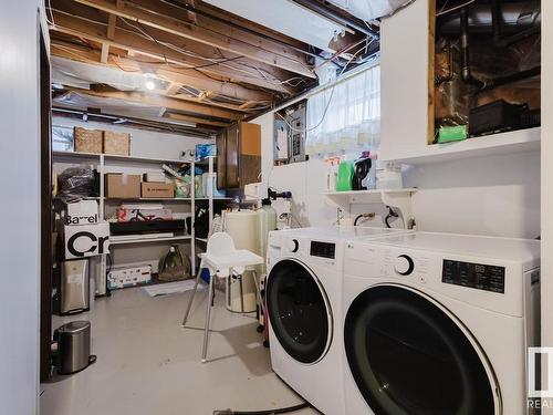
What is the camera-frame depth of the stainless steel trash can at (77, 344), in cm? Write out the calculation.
Edge pixels: (74, 320), (74, 373)
True span across the line of sight ≈ 35.6 cm
Span in the image = 373 − 320 = 53 px
Focal length ≈ 280 px
Depth = focal length × true span ÷ span in the image = 280 × 35.6 ÷ 53 = 188.1 cm
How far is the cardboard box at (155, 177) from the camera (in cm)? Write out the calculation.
Edge pixels: (142, 176), (166, 176)
True span across the line of sight ≈ 33.4 cm
Span in the image = 166 − 142 = 24 px
Depth = focal length × true span ÷ span in the image = 280 × 33.4 ÷ 24 = 389.7 cm
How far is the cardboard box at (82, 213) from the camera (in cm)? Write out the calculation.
Edge pixels: (66, 212), (98, 212)
True span across the line of sight ≈ 35.3 cm
Span in the image = 98 − 66 = 32 px
Depth = focal length × true span ÷ span in the image = 280 × 35.3 ÷ 32 = 308.9 cm
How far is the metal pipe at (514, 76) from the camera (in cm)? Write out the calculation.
Edge pixels: (486, 85), (541, 69)
True span across the line of sight ≈ 27.1 cm
Span in the image = √((541 − 486)² + (85 − 69)²) = 57 px
Depth = focal length × true span ÷ span in the image = 280 × 27.1 ÷ 57 = 133.1 cm
